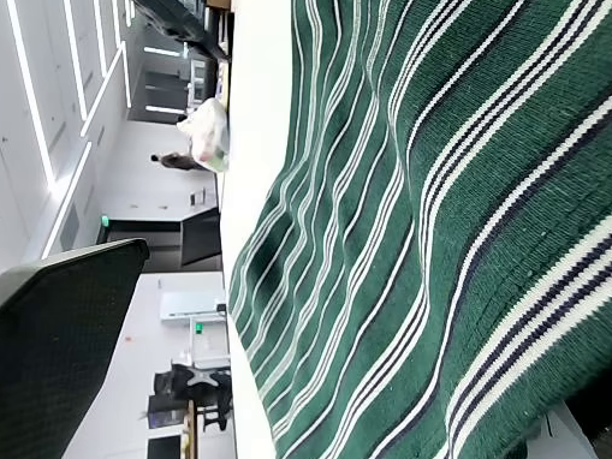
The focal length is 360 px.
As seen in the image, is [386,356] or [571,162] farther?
[386,356]

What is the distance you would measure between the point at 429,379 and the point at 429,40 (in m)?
0.098

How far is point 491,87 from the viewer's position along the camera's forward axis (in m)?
0.082

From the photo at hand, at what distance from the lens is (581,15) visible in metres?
0.068

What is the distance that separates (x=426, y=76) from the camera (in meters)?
0.099

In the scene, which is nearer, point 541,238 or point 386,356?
point 541,238

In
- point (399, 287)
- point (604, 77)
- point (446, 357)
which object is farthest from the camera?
point (399, 287)

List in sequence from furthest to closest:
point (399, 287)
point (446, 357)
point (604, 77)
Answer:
point (399, 287) → point (446, 357) → point (604, 77)

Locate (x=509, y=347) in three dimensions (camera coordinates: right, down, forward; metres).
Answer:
(0.040, 0.023, 0.072)

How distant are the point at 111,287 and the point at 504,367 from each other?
3.25 inches

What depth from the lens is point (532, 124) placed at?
0.072 metres

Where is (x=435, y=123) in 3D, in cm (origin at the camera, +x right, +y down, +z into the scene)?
(3.3, -2.7, 9.3)

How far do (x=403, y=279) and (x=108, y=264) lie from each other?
93 mm

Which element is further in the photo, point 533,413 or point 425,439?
point 425,439

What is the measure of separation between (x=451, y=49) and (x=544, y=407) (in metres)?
0.083

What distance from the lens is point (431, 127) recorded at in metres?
0.094

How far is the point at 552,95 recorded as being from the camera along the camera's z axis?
0.070 metres

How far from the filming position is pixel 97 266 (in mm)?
73

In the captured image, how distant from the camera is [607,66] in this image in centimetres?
6.3

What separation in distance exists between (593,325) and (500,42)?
0.202 ft

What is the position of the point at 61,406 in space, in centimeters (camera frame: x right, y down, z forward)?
(-4.4, 3.2, 6.5)

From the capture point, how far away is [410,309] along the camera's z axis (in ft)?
0.404

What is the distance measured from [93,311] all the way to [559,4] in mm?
111
